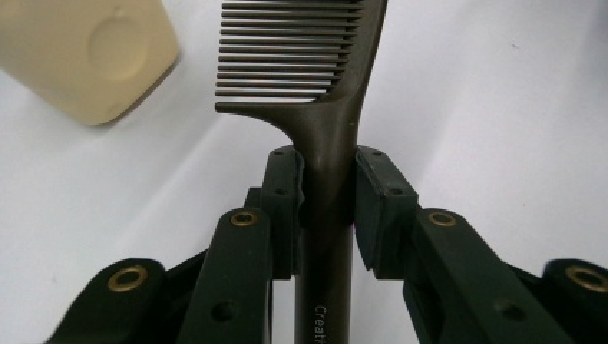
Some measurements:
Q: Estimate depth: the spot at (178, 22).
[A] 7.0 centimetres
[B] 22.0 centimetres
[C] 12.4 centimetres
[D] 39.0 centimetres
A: B
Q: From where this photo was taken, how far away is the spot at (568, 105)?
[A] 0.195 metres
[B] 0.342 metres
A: A
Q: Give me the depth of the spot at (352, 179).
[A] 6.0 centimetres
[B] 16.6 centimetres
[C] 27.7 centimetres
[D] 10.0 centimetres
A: D
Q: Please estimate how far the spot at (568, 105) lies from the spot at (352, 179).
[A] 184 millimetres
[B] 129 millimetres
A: A
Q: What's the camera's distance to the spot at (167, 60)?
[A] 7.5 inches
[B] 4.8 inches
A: A
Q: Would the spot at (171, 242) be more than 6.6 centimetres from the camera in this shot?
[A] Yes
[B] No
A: A
